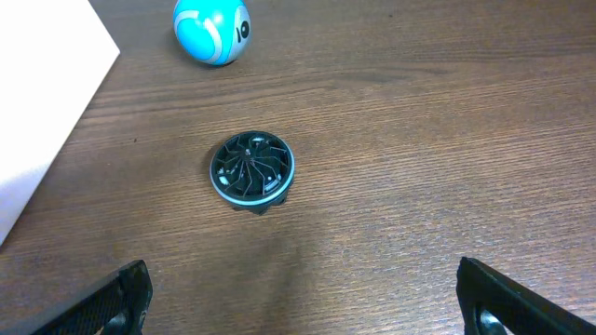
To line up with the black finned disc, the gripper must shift left.
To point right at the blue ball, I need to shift 62 millimetres to the left and 76 millimetres up.
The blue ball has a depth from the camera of 219 millimetres.
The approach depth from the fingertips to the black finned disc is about 94 millimetres.
